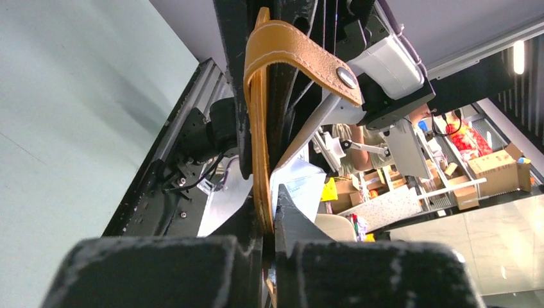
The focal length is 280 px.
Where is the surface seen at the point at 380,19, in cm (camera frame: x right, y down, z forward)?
(10.7, -13.5, 27.5)

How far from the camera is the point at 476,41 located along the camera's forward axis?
2.220 ft

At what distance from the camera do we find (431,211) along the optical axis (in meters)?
4.027

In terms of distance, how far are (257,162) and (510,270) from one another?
16.180ft

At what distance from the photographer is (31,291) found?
0.257m

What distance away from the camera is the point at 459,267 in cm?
3.2

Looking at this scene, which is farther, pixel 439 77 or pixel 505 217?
pixel 505 217

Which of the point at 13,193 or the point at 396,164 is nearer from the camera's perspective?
the point at 13,193

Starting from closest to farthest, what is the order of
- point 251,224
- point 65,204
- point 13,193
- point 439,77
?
point 251,224 → point 13,193 → point 65,204 → point 439,77

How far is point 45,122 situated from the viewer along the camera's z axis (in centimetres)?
31.9

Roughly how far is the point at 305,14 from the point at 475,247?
4.785 m

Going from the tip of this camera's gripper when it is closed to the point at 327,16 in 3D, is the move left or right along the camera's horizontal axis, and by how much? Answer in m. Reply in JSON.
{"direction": "right", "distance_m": 0.035}

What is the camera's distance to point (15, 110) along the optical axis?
0.297m

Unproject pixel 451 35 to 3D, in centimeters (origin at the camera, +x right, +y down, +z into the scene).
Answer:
(43.2, -29.0, 66.6)

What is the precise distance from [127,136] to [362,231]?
3880 millimetres

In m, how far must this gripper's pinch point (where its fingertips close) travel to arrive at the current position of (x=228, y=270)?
0.114

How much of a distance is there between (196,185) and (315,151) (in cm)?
108.0

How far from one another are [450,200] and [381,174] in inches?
38.54

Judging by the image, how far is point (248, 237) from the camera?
0.079m

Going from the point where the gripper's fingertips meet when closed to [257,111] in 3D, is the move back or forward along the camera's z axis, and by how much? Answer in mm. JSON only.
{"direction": "back", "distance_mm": 52}

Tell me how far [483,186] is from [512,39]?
389.9 centimetres

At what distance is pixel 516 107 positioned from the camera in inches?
155.07

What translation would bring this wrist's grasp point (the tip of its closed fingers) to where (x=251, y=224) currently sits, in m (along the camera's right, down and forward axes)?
(-0.006, 0.004, -0.060)

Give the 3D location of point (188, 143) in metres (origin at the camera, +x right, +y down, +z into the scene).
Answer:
(-0.154, -0.018, 0.493)

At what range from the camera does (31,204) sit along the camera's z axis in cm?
28.0

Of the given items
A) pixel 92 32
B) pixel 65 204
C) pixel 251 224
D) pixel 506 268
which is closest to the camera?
pixel 251 224
